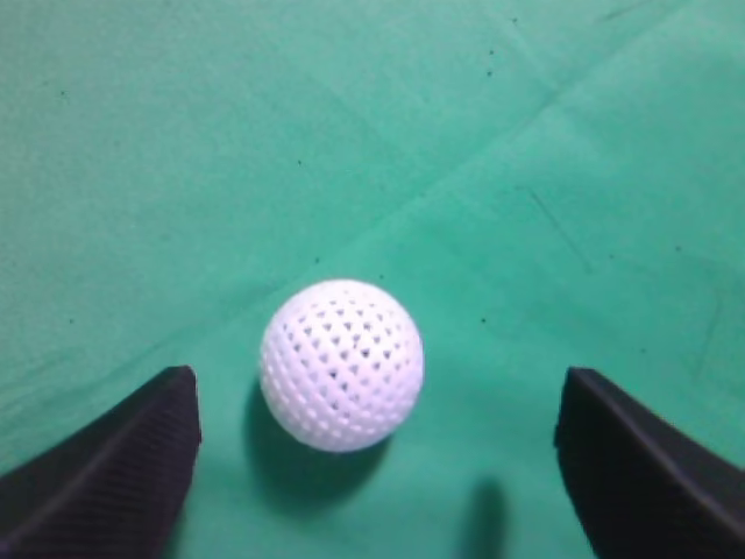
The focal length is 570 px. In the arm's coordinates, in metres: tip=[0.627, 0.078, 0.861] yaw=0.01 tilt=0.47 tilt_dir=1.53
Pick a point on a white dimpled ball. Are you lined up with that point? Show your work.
White dimpled ball: pixel (342, 352)
Spot straight below the gripper: (382, 408)
Offset right in the picture ≈ -0.008 m
Offset up in the picture ≈ 0.012 m
Picture right, in the arm's axes = (cos(yaw), sin(yaw)) = (cos(0.01), sin(0.01)) = (1.000, 0.010)
Picture up, in the arm's axes = (-sin(yaw), cos(yaw)) = (-0.010, 1.000)
Move = offset right × picture right + offset up × picture up = -0.008 × (1.000, 0.010) + 0.012 × (-0.010, 1.000) = (-0.008, 0.012) m
Goal = tip + move = (0.627, 0.078) + (-0.008, 0.012) = (0.619, 0.090) m
Length of the move = √((-0.008)² + 0.012²) = 0.014 m
Lined up (within 0.02 m)? 0.014 < 0.02, so yes
